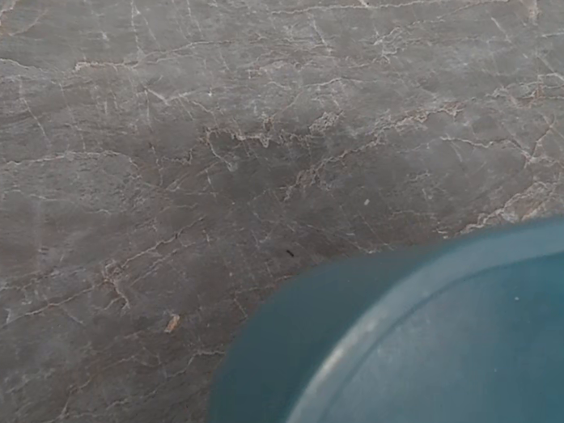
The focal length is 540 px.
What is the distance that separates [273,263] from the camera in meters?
0.27

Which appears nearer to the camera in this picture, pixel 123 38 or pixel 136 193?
pixel 136 193

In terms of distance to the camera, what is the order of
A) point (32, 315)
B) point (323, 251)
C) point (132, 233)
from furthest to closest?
point (323, 251) → point (132, 233) → point (32, 315)

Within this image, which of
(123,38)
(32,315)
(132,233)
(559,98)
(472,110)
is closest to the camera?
(32,315)

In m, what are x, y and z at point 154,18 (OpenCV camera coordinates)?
(-0.079, -0.111, 0.321)

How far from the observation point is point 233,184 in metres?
0.28

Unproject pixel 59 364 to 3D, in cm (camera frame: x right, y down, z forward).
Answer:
(-9.3, 5.9, 22.0)

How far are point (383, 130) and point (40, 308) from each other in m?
0.21

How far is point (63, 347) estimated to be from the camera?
0.732ft

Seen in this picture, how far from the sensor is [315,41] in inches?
13.63

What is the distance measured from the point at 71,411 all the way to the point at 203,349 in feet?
0.19

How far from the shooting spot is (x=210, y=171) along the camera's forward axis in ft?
0.93

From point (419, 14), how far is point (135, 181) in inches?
9.30

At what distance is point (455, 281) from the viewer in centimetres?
8.6

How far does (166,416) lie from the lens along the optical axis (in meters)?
0.22

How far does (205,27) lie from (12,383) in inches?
8.48

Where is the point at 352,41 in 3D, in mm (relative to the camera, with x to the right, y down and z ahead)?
(44, -104, 355)

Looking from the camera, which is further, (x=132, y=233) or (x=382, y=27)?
(x=382, y=27)

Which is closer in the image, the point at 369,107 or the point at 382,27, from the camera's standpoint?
the point at 369,107

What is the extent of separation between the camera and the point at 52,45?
293 mm

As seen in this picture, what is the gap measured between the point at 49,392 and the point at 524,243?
192mm

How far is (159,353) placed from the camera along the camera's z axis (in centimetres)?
23.3

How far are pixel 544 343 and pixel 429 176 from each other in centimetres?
15.4
